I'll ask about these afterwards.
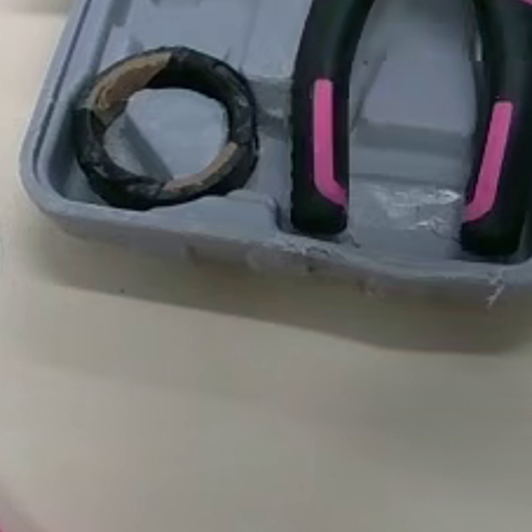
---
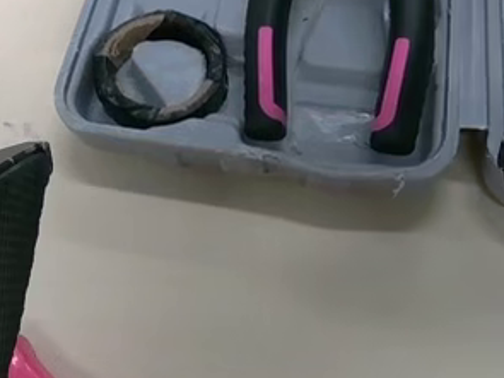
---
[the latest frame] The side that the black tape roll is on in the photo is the left.
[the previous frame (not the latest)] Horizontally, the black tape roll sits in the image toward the left.
